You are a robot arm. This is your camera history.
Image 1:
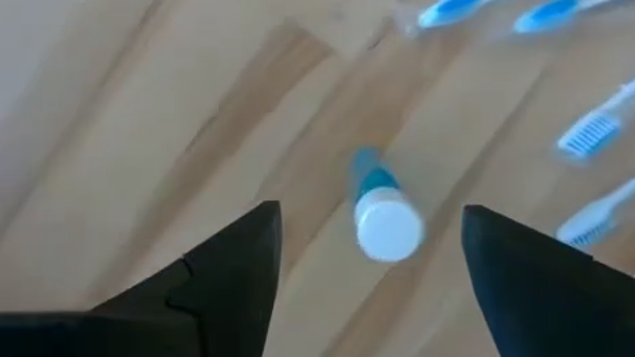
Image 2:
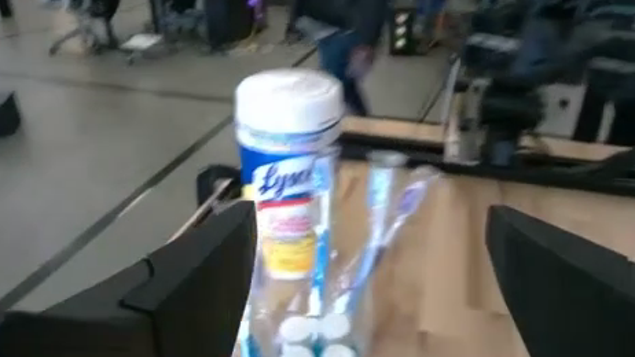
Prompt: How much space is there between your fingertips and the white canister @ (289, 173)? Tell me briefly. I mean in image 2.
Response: Looks like 32 centimetres.

